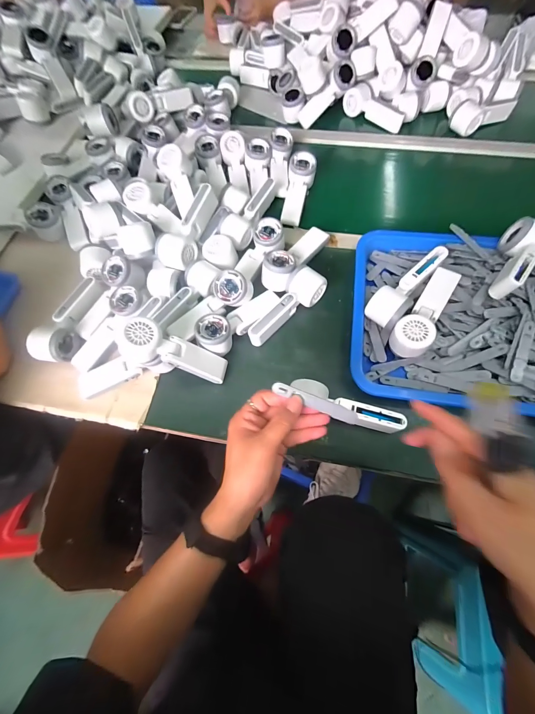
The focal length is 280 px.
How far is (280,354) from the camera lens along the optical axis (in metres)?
0.483

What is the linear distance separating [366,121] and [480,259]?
0.549 m

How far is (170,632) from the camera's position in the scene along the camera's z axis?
0.989 ft

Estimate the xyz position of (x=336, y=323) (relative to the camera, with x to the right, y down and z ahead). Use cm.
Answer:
(12.4, -5.9, 50.9)

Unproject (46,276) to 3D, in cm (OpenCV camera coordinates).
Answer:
(-46.9, -17.0, 60.4)

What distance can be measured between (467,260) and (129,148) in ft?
2.530

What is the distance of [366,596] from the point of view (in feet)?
1.169

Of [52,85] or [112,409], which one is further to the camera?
[52,85]

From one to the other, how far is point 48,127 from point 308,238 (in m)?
0.811

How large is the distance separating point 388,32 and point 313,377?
89.6 cm

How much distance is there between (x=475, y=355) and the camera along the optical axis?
43.6 centimetres

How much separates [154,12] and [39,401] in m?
1.452

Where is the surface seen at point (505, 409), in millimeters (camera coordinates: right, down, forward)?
(158, 35, 189)

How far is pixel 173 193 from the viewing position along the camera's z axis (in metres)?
0.582

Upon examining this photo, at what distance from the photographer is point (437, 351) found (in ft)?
1.515

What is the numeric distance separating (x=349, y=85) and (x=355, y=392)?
80.4 cm

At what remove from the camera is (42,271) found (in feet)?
1.964

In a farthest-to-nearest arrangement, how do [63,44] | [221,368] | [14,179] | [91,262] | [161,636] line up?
[63,44] → [14,179] → [91,262] → [221,368] → [161,636]

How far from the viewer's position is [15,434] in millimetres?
563

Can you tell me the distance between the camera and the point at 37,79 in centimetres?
78.6

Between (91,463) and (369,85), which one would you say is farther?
(91,463)

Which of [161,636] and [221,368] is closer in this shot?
[161,636]

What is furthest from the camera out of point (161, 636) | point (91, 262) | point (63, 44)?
point (63, 44)
